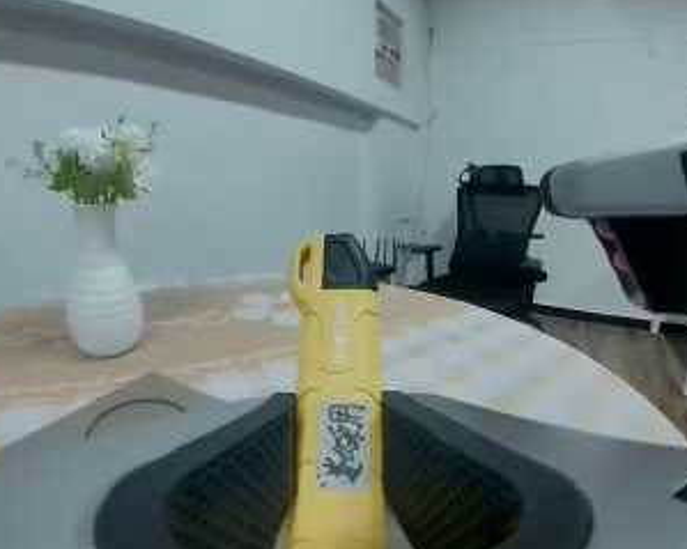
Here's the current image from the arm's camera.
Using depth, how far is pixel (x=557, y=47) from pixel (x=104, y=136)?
Close to 285 centimetres.
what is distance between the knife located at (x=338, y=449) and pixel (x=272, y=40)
My estimate is 155 centimetres.
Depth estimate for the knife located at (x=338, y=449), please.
I'd estimate 10 centimetres.
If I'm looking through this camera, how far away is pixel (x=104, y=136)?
Roughly 33 centimetres from the viewpoint.
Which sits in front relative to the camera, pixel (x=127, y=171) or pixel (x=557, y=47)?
Pixel (x=127, y=171) is closer.
